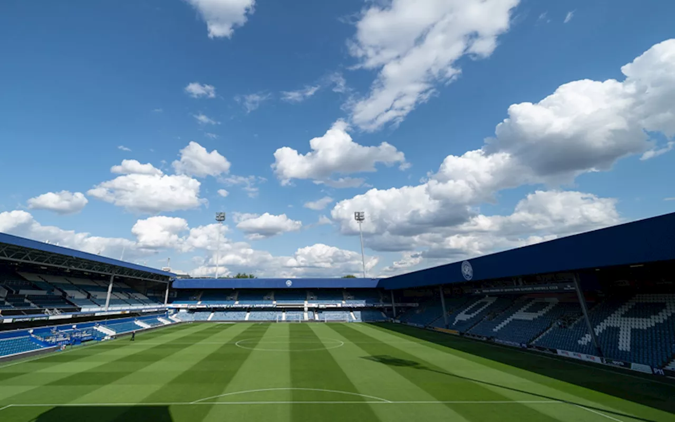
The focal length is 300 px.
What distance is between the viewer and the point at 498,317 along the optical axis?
111 feet

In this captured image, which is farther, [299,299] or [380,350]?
[299,299]

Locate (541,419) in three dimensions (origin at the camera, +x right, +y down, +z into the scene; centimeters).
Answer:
(772, 786, 1125)

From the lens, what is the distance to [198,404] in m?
12.8

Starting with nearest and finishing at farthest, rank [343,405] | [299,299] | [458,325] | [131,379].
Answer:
[343,405], [131,379], [458,325], [299,299]

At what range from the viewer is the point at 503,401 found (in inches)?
515

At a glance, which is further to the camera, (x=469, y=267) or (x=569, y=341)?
(x=469, y=267)

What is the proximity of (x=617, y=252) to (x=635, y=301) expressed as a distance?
30.1 feet

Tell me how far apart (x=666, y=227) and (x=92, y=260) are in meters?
51.4

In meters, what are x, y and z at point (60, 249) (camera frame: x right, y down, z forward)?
(-28.82, 4.04, 31.02)

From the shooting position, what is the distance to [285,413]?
11.7m

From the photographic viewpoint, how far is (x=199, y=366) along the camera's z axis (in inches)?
774

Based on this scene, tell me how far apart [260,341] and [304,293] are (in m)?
32.6

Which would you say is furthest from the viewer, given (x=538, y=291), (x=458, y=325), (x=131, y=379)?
(x=458, y=325)

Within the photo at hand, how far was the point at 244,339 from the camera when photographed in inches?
1276

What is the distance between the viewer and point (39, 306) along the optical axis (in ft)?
106

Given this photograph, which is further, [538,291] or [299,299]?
[299,299]

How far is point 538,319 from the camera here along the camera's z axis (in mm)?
28922

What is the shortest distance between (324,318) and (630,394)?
48.1 metres

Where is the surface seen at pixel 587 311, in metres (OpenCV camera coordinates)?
(18.70, 7.52, 22.30)

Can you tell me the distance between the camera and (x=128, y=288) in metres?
53.8

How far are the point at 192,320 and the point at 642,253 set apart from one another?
2448 inches

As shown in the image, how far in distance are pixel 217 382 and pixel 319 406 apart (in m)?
6.77
